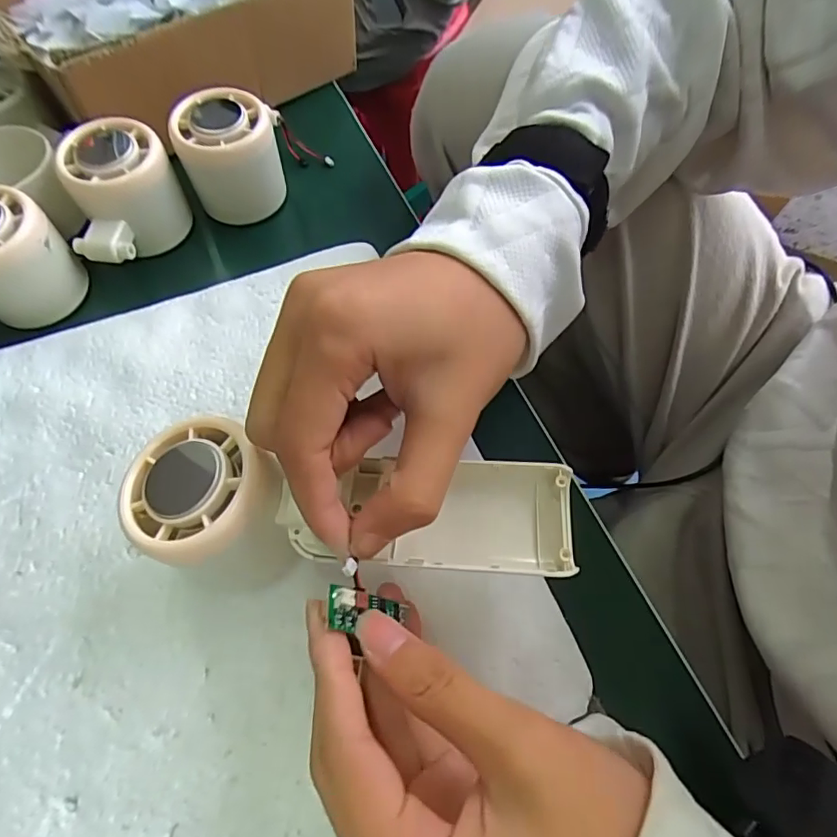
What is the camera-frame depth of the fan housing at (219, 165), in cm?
32.3
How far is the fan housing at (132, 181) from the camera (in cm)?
30.4
